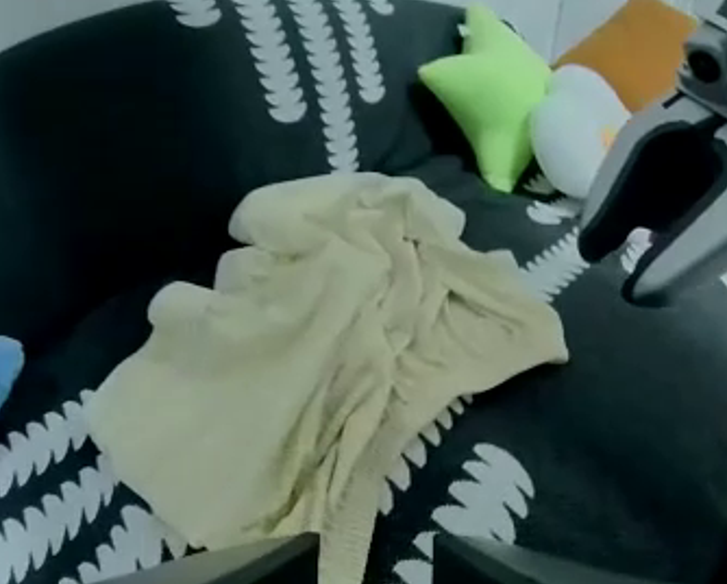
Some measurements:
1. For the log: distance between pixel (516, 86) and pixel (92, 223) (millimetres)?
About 563 mm.
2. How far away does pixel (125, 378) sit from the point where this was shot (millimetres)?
About 203 mm.
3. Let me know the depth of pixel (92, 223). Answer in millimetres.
About 262 mm.
